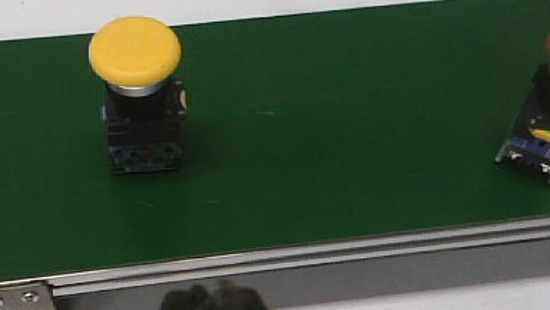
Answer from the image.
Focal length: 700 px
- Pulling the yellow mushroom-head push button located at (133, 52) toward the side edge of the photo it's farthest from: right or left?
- right
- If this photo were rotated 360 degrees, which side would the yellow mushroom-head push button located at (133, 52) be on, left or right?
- left
